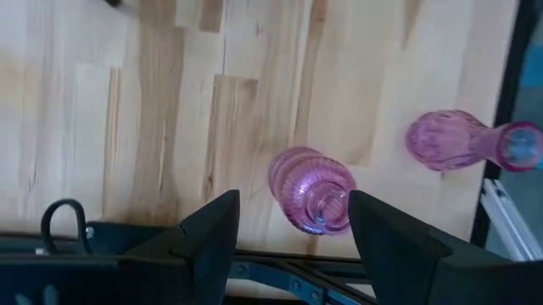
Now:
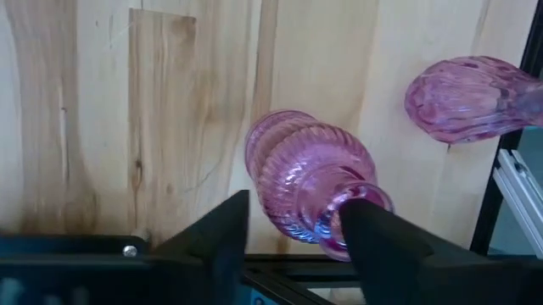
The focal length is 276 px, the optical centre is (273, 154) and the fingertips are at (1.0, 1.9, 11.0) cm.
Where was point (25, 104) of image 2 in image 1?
[141, 135]
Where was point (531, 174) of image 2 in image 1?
[512, 201]
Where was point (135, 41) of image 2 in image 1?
[216, 95]
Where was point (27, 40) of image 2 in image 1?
[149, 94]
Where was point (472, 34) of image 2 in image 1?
[453, 93]
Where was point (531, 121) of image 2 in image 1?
[486, 155]
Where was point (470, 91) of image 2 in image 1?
[447, 134]
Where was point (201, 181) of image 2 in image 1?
[254, 193]
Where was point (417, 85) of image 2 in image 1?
[413, 128]
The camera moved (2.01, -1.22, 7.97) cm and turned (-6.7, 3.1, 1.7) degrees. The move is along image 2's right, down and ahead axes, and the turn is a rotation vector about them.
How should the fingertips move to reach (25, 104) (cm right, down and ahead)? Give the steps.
Match in image 1: (141, 135)
Lens distortion: small
With the camera's turn undone = (141, 135) rotated by (6.7, -3.1, -1.7) degrees = (119, 105)
Parallax in x = 119 - 25 = 94 px
Pixels from centre = 119 - 273 = -154 px
Depth = (focal length * move right - pixels from centre * move ahead) / parallax = (276 * 2.01 - (-154) * 7.97) / 94 = (554.76 - (-1227.38)) / 94 = 1782.14 / 94 = 19.0 cm
Right of the camera ~ -17.4 cm
Down from the camera ~ -3.5 cm
From the fingertips = (right, down, depth) - fingertips = (-17.4, -3.5, 19.0) - (1.0, 1.9, 11.0) = (-18.4, -5.4, 8.0) cm
Between the fingers? no
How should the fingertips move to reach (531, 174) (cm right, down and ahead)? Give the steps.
Match in image 1: (512, 201)
Lens distortion: small
With the camera's turn undone = (512, 201) rotated by (6.7, -3.1, -1.7) degrees = (485, 161)
Parallax in x = 485 - 531 = -46 px
Pixels from centre = 485 - 273 = 212 px
Depth = (focal length * move right - pixels from centre * move ahead) / parallax = (276 * 2.01 - 212 * 7.97) / (-46) = (554.76 - 1689.64) / (-46) = -1134.88 / (-46) = 24.7 cm
Right of the camera ~ 23.5 cm
Down from the camera ~ 1.8 cm
From the fingertips = (right, down, depth) - fingertips = (23.5, 1.8, 24.7) - (1.0, 1.9, 11.0) = (22.5, -0.1, 13.7) cm
Between the fingers? no
